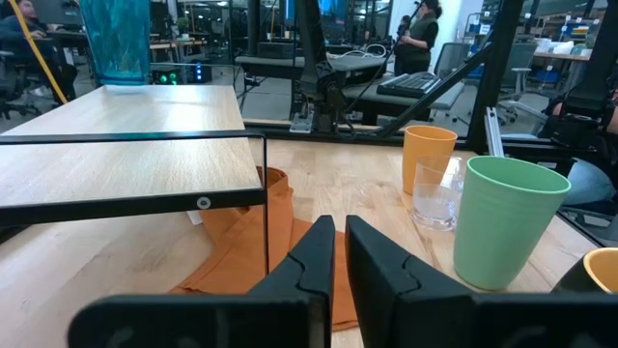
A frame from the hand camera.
**Question:** Can you tell how far the green cup at 504,222 is from the camera?
**Answer:** 280 mm

**Question:** The spot at 59,196 closer than 300 mm to the lens? (Y/N)
**Answer:** Y

**Question:** From the camera, how far is the plywood shelf at 126,145?
**Answer:** 247 mm

**Question:** Is the spot at 43,37 farther from the camera than the spot at 223,122, or is it the other way around?
**Answer:** the spot at 43,37

